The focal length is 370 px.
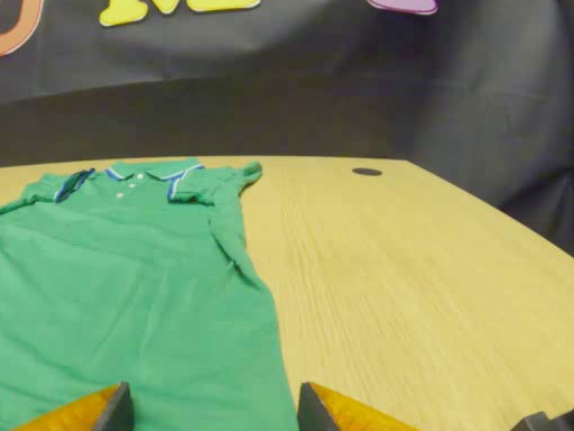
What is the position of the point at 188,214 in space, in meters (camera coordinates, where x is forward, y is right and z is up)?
(0.406, -0.113, 0.001)

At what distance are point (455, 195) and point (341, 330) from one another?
15.81 inches

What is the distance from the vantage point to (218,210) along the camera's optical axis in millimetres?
409

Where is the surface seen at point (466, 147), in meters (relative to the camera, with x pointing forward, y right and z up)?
(0.689, 0.391, 0.167)

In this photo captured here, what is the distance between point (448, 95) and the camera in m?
0.662

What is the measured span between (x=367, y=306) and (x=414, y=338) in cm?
4.6

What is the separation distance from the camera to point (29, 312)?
0.204 m

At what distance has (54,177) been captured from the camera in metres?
0.526

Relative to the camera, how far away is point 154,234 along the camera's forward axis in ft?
1.149

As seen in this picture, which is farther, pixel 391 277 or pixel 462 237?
pixel 462 237

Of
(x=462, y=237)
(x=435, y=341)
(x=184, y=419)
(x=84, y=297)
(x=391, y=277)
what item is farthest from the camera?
(x=462, y=237)

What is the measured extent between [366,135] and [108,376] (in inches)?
27.16

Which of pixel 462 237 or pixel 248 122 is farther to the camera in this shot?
pixel 248 122

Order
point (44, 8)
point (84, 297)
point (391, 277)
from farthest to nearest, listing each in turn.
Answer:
point (44, 8) → point (391, 277) → point (84, 297)

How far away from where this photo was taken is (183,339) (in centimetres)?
20.5

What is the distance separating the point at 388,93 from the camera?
0.679 metres

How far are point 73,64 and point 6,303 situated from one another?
0.667 metres

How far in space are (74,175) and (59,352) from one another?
0.409 metres

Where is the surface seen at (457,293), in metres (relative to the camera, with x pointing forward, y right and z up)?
(0.266, 0.144, -0.068)

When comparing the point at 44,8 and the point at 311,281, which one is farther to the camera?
the point at 44,8

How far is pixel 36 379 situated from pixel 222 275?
17.0 cm

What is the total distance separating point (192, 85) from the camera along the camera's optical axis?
2.169 ft

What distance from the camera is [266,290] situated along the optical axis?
0.260m
